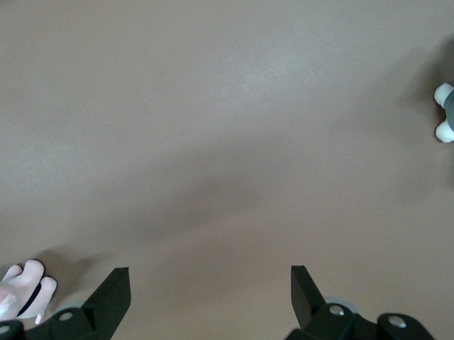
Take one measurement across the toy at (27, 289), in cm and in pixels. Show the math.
True size ≈ 11.7 cm
Opposite edges: (25, 318), (30, 260)
Size in pixels = sqrt((30 - 25)^2 + (318 - 260)^2) = 58 px
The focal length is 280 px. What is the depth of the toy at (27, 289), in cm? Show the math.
Depth = focal length * true size / size in pixels = 280 * 11.7 / 58 = 56.5 cm
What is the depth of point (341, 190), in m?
0.57
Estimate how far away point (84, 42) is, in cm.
51.9
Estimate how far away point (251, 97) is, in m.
0.53
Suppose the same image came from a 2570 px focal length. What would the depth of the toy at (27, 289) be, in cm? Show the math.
Depth = focal length * true size / size in pixels = 2570 * 11.7 / 58 = 518.4 cm
